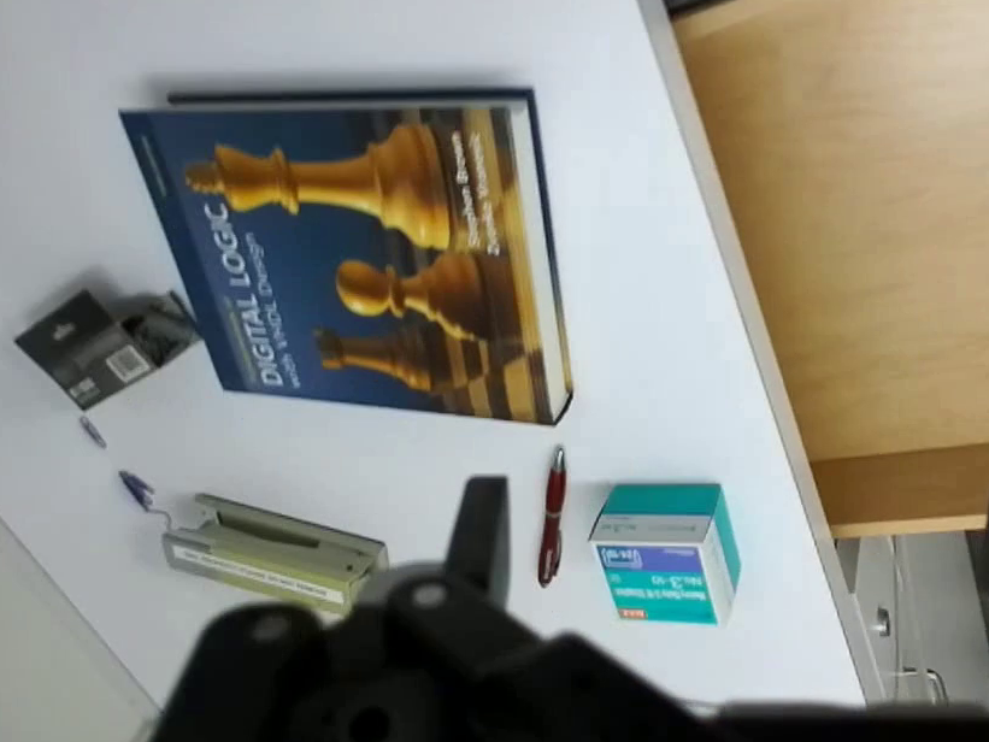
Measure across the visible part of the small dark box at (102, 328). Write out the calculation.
True size ≈ 7.3 cm
Opposite edges: (78, 291), (137, 381)
Apparent size = sqrt((137 - 78)^2 + (381 - 291)^2) = 108 px
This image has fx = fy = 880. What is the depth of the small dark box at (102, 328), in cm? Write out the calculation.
Depth = focal length * true size / apparent size = 880 * 7.3 / 108 = 59.5 cm
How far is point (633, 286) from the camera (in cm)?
50.9
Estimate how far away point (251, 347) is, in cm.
58.1
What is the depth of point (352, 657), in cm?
11.1
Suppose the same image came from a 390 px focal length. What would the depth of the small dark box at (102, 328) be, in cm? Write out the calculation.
Depth = focal length * true size / apparent size = 390 * 7.3 / 108 = 26.4 cm
